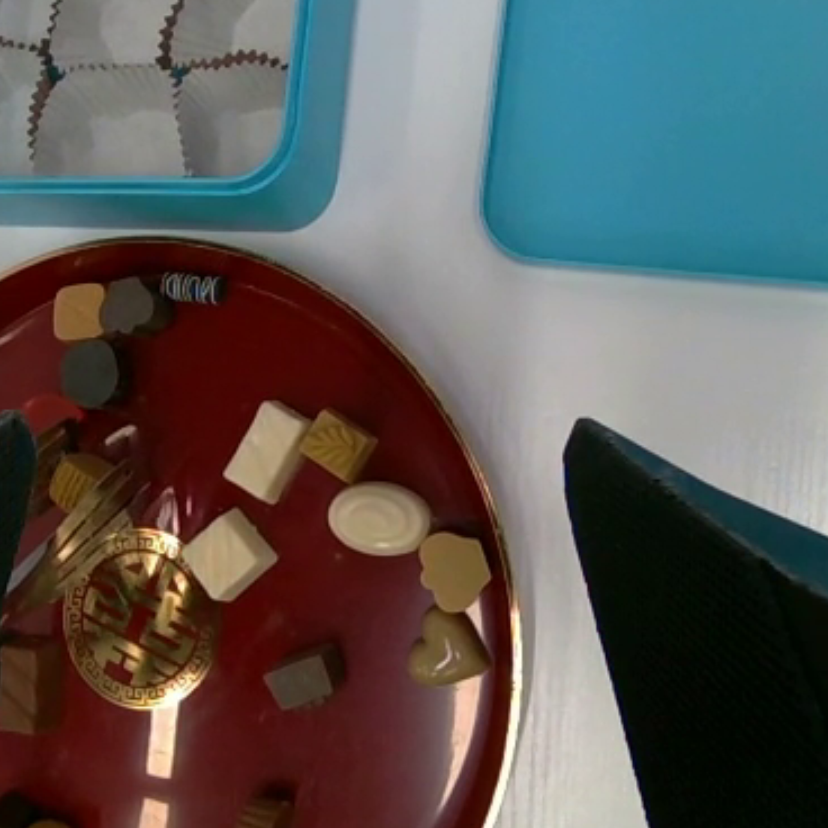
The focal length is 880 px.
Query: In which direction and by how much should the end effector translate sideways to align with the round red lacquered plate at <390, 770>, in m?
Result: 0.031 meters right
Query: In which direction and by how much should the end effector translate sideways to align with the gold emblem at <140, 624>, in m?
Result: 0.065 meters left
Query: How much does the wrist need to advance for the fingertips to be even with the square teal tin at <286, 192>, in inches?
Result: 6.5 inches
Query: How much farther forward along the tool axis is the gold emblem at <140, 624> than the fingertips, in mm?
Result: 54 millimeters
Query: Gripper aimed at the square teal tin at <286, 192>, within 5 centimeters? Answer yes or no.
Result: no
